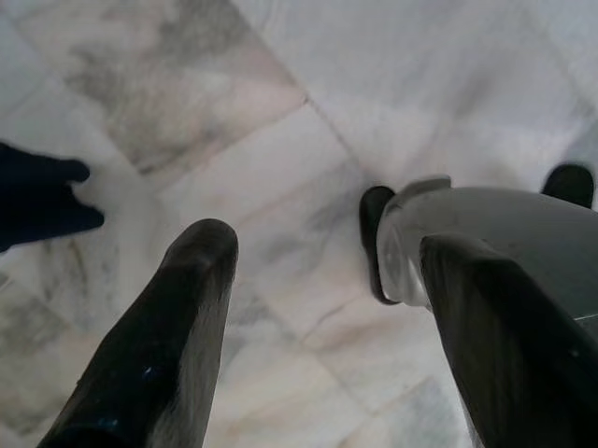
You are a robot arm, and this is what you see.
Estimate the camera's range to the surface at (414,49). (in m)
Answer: 0.577 meters
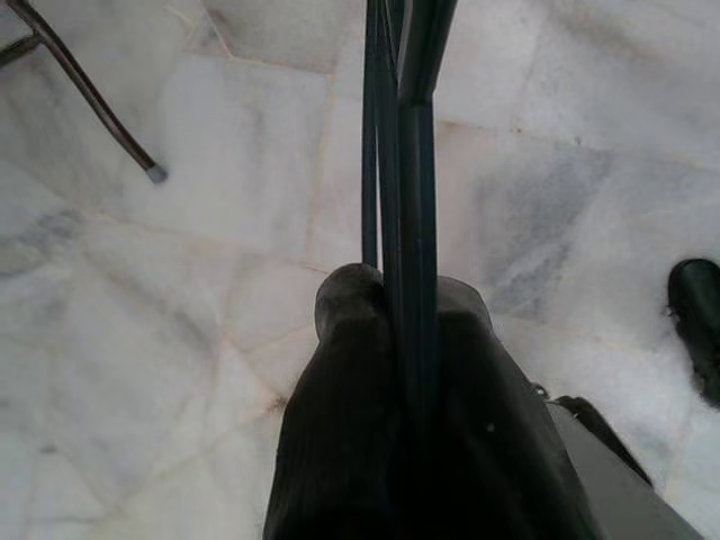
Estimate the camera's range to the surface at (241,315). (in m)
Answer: 0.718 meters
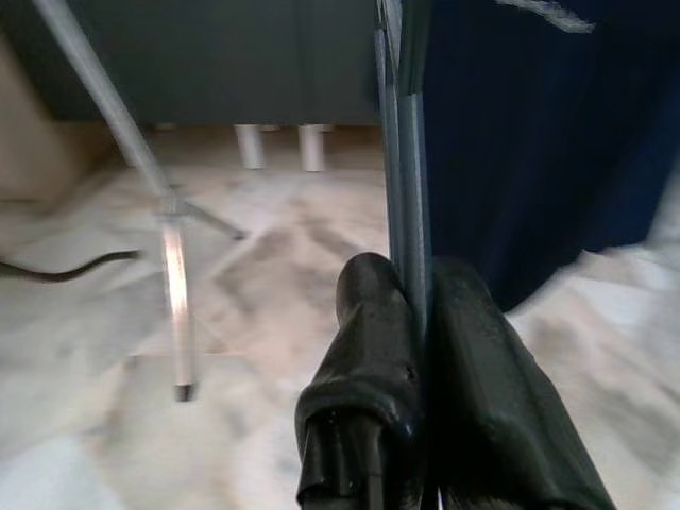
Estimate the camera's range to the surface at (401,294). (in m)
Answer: 0.076 meters
